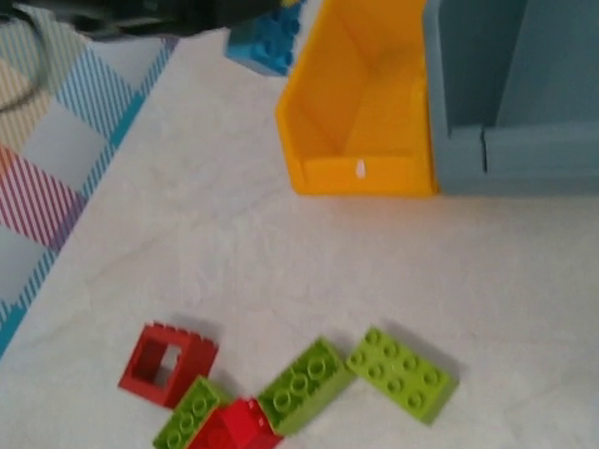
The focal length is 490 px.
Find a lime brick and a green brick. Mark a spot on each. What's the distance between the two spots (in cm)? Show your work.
Lime brick: pixel (204, 395), depth ≈ 37.2 cm
Green brick: pixel (385, 363), depth ≈ 30.3 cm
Gap in the image plane ≈ 13.2 cm
Depth gap = 37.2 - 30.3 = 6.9 cm
Straight-line distance = √(gap in the image plane² + depth gap²) = √(13.2² + 6.9²) = 14.9 cm
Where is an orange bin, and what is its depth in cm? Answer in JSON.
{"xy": [351, 113], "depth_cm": 42.5}
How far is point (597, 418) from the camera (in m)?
0.25
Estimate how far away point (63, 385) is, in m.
0.50
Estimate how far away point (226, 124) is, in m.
0.53
